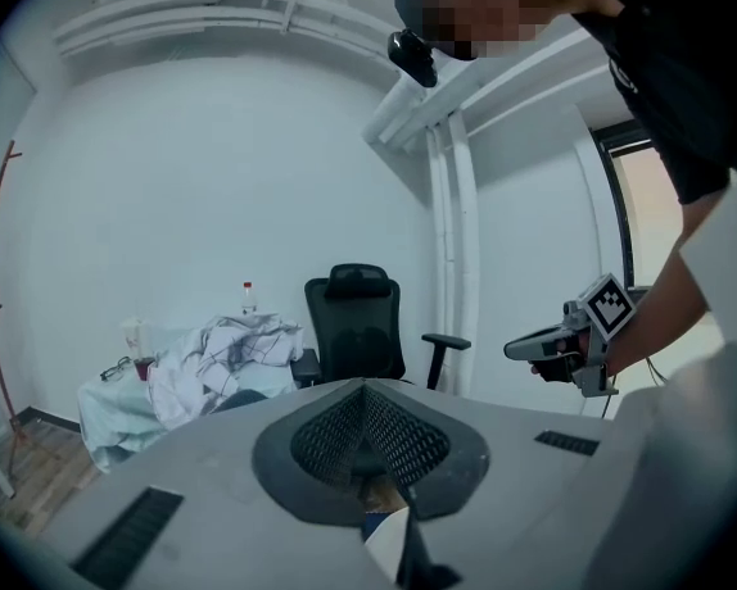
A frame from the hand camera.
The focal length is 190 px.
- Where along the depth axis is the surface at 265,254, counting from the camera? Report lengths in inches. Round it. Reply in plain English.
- From where the picture was taken, the surface at 265,254 is about 33 in away.
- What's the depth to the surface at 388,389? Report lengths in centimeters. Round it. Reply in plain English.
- The z-distance from the camera to the surface at 388,389 is 9 cm.
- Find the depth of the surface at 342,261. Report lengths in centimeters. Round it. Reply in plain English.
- Relative to the camera, the surface at 342,261 sits at a depth of 104 cm.
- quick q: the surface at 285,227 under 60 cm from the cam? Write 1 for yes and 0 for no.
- 0
